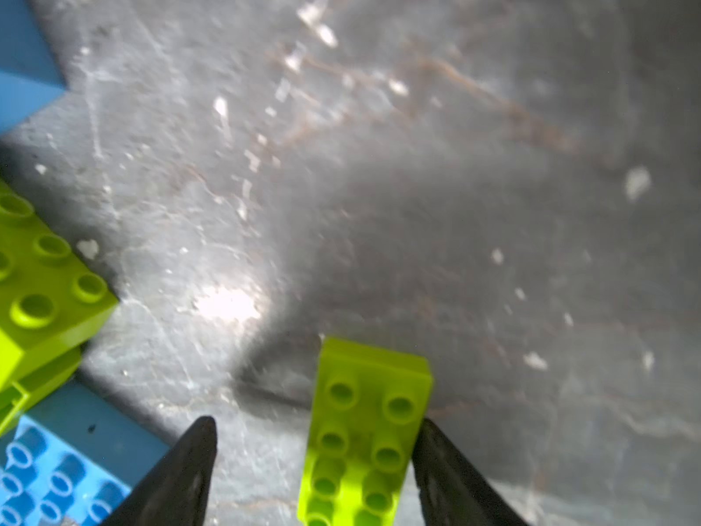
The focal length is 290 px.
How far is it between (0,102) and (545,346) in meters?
0.163

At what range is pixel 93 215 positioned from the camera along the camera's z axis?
0.086 m

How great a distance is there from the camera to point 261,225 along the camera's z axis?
84 mm

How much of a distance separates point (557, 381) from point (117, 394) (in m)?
0.151

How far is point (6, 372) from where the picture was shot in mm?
66

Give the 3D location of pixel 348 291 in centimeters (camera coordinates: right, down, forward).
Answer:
(-0.1, 0.8, 8.8)

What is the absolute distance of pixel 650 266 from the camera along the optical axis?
0.269ft

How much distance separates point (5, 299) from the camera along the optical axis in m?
0.067

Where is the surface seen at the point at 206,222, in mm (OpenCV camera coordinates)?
(-44, -12, 85)

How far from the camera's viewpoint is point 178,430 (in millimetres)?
106

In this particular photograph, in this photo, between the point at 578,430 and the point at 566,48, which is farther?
the point at 578,430

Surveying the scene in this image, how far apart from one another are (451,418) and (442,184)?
0.068 metres

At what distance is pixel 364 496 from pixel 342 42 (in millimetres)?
115

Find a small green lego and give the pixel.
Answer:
[367, 433]

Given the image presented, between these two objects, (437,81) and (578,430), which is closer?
(437,81)

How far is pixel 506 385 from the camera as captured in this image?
93mm

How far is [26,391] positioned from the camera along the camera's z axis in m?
0.078
